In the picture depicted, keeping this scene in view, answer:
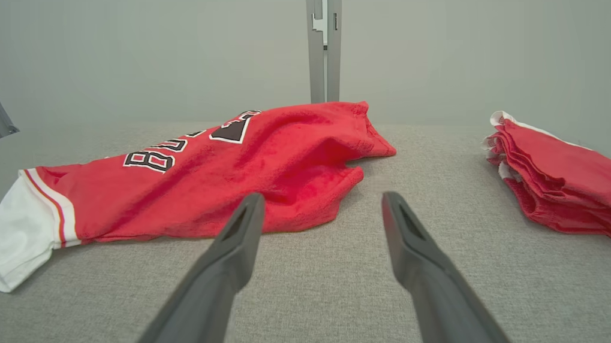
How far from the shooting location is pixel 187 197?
0.276m

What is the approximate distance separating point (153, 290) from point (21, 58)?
0.977 metres

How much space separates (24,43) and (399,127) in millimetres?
1004

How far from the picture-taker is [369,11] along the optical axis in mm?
664

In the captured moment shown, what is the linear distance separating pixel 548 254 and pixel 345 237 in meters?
0.176

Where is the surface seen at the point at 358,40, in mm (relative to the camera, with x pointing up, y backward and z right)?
(310, -700, 125)

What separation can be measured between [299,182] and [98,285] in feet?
0.634

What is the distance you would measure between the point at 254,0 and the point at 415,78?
16.60 inches

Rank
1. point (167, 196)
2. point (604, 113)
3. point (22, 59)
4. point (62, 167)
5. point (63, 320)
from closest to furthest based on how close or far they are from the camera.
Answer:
point (63, 320), point (167, 196), point (62, 167), point (604, 113), point (22, 59)

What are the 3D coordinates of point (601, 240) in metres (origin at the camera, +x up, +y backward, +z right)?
(-0.064, -0.253, 0.272)

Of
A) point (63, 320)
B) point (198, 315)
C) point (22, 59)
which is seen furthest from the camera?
point (22, 59)

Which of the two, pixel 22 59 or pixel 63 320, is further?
pixel 22 59

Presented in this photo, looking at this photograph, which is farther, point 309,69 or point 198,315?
point 309,69

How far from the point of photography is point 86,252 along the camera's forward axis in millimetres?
268

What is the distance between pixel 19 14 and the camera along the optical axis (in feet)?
2.440

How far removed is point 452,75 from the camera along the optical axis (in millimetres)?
711

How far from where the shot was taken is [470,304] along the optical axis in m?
0.064

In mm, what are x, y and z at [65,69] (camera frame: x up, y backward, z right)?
(284, -818, -667)

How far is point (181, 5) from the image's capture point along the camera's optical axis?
700 millimetres

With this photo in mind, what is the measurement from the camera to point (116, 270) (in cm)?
25.1

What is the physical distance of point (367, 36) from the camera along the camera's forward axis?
2.272ft

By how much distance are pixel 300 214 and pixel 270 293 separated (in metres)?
0.074
